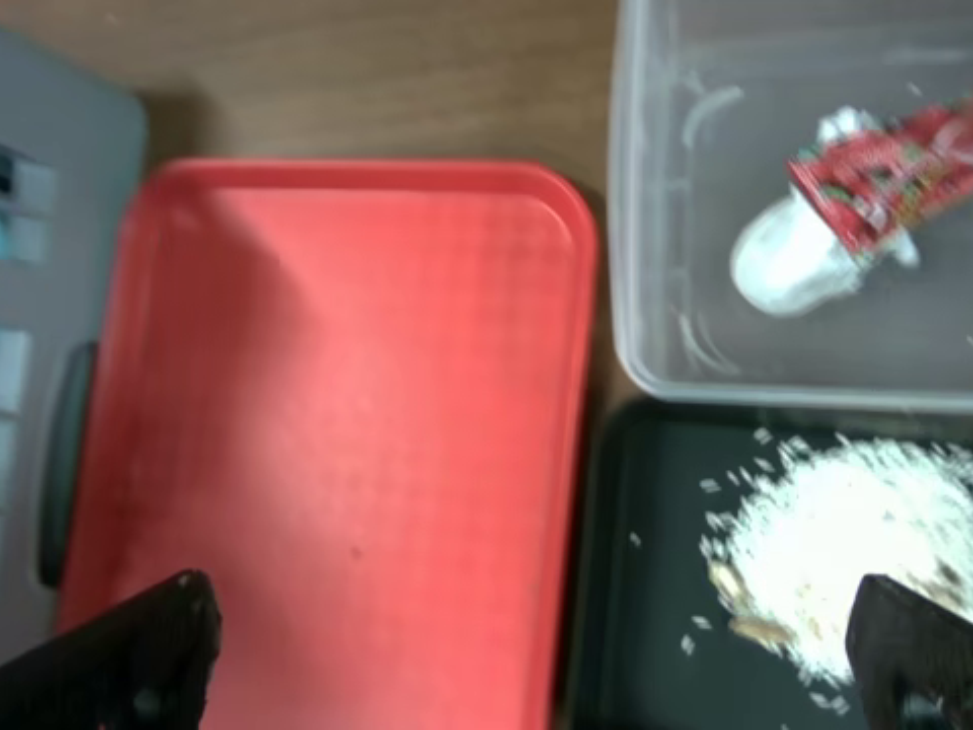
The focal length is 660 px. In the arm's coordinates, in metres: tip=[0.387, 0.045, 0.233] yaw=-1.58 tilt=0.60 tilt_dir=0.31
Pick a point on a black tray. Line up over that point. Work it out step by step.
Black tray: at (649, 688)
Spot straight below the gripper: (634, 497)
Gap right in the picture ~ 0.006 m
Gap up in the picture ~ -0.091 m
Picture right, in the arm's axes = (cos(yaw), sin(yaw)) = (cos(-1.58), sin(-1.58)) = (-0.009, -1.000)
Picture up, in the arm's axes = (-sin(yaw), cos(yaw)) = (1.000, -0.009)
Move = gap right * picture right + gap up * picture up = 0.006 * (-0.009, -1.000) + (-0.091) * (1.000, -0.009) = (-0.091, -0.005) m
New position = tip + move = (0.387, 0.045) + (-0.091, -0.005) = (0.296, 0.040) m
Length of the move = sqrt((-0.091)**2 + (-0.005)**2) = 0.091 m
Lined up before the move (within 0.02 m)? 0.091 >= 0.02, so no
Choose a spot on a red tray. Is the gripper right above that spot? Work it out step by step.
Red tray: at (339, 388)
Spot straight below the gripper: (634, 497)
Gap right in the picture ~ -0.164 m
Gap up in the picture ~ 0.057 m
Picture right, in the arm's axes = (cos(yaw), sin(yaw)) = (cos(-1.58), sin(-1.58)) = (-0.009, -1.000)
Picture up, in the arm's axes = (-sin(yaw), cos(yaw)) = (1.000, -0.009)
Move = gap right * picture right + gap up * picture up = -0.164 * (-0.009, -1.000) + 0.057 * (1.000, -0.009) = (0.058, 0.163) m
New position = tip + move = (0.387, 0.045) + (0.058, 0.163) = (0.445, 0.208) m
Length of the move = sqrt(0.058**2 + 0.163**2) = 0.173 m
Lined up (within 0.02 m)? 0.173 >= 0.02, so no
